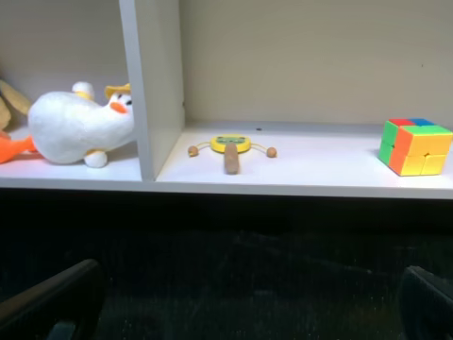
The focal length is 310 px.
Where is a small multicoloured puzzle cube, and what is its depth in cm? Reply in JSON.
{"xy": [417, 141], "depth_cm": 31.9}
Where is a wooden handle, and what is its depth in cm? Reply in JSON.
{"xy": [230, 154], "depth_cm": 34.6}
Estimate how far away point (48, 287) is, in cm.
7.6
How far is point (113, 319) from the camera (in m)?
0.274
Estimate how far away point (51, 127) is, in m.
0.316
